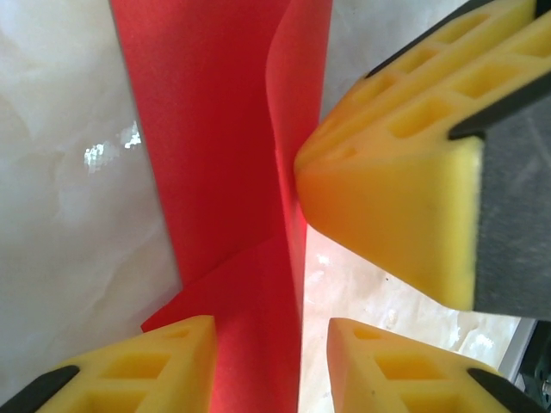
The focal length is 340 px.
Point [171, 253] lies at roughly 3.8 inches from the camera.
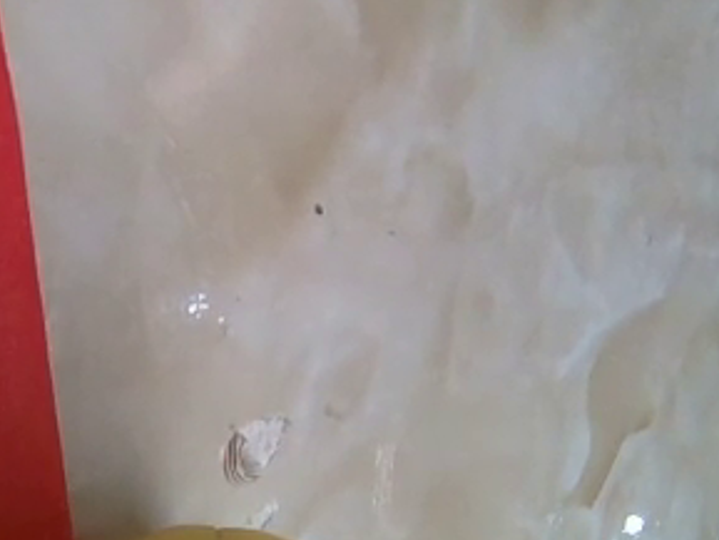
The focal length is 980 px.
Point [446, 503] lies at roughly 5.5 inches from the camera.
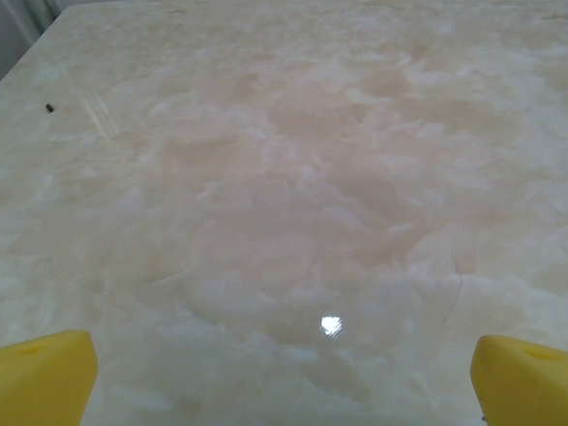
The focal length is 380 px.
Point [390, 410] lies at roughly 6.1 inches from the camera.
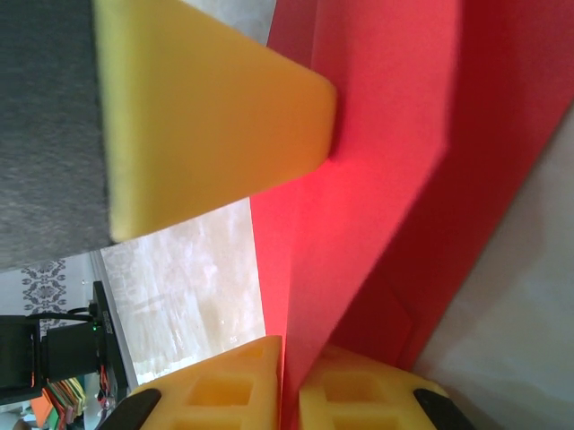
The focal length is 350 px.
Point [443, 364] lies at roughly 2.8 inches from the camera.
